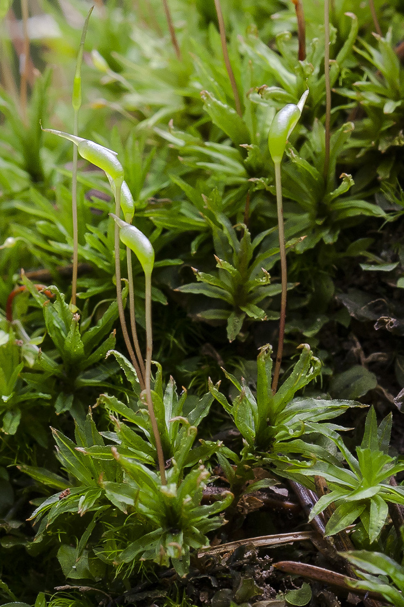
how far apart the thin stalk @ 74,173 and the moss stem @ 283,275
0.015 m.
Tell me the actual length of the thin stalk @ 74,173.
0.019 m.
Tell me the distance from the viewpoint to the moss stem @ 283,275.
0.046 m.
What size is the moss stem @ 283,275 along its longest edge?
0.014 m.
